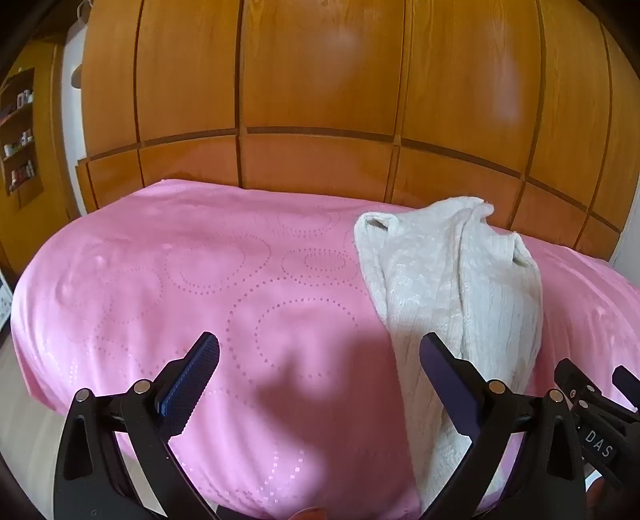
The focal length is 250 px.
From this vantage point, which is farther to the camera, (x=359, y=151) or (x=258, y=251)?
(x=359, y=151)

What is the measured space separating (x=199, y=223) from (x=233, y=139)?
246 millimetres

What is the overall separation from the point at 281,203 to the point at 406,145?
0.304 meters

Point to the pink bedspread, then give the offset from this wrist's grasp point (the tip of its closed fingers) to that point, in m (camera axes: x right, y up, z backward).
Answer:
(168, 288), offset (-0.193, 0.006, -0.139)

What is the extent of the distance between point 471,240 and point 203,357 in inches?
13.21

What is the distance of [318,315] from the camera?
0.849ft

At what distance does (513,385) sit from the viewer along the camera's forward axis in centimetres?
15.6

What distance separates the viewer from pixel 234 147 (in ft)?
1.708

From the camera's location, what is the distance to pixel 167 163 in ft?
1.816

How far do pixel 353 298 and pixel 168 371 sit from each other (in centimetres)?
22.8

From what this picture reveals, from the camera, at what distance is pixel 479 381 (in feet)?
0.225

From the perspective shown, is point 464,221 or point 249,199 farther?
point 249,199

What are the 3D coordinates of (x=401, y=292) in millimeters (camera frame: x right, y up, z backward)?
(87, -28, -252)

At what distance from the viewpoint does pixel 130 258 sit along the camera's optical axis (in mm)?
313

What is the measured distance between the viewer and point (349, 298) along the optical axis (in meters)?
0.281

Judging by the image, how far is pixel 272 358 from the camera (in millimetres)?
213

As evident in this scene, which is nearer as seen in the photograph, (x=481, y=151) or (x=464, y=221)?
(x=464, y=221)

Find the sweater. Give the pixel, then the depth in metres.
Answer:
(456, 288), 0.232 metres

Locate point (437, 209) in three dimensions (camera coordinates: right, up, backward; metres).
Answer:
(0.233, 0.113, -0.443)
